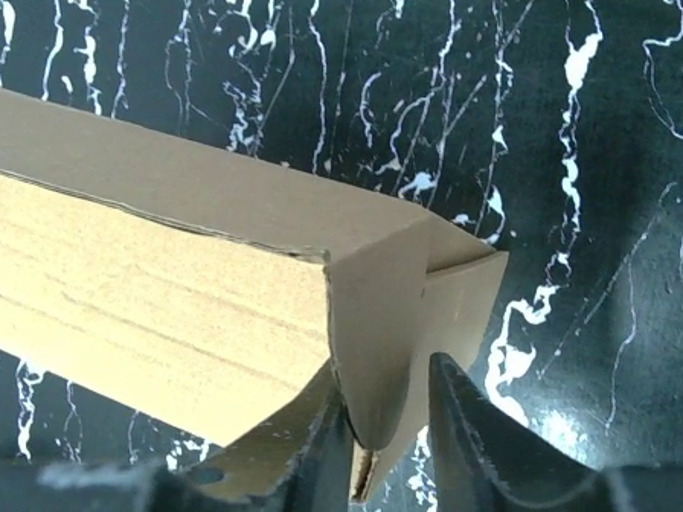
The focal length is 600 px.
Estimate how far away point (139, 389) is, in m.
0.164
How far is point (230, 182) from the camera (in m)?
0.150
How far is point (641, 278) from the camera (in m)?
0.298
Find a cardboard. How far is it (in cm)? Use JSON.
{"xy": [183, 278], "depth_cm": 15.7}
